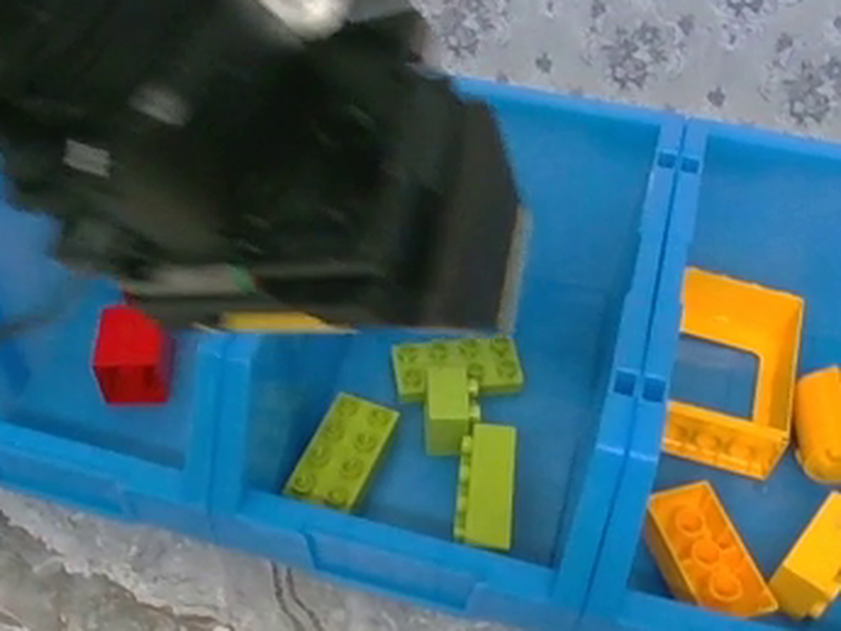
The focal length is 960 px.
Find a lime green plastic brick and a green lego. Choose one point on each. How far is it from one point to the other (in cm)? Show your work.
Lime green plastic brick: at (332, 476), depth: about 43.2 cm
Green lego: at (452, 386), depth: about 44.9 cm
Difference in the image plane: about 6.9 cm
Depth difference = 44.9 - 43.2 = 1.7 cm
Straight-line distance = sqrt(difference in the image plane^2 + depth difference^2) = sqrt(6.9^2 + 1.7^2) = 7.1 cm
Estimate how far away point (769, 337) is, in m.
0.493
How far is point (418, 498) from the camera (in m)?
0.449
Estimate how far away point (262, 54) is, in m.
0.180
